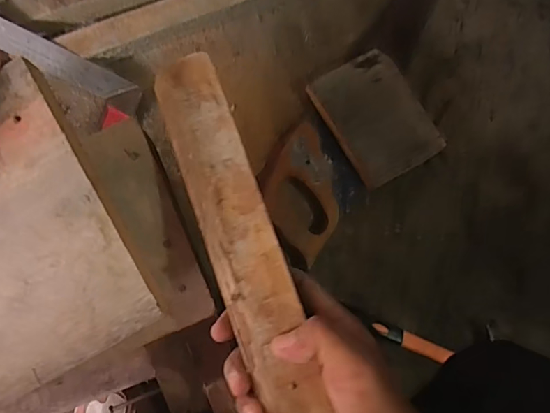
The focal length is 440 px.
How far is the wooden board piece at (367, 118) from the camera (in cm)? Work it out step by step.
Opposite edges: (342, 64), (410, 170)
Actual size ~ 17.8 cm
Size in pixels = sqrt((410 - 342)**2 + (170 - 64)**2) = 126 px
Depth = focal length * actual size / size in pixels = 440 * 17.8 / 126 = 62.2 cm
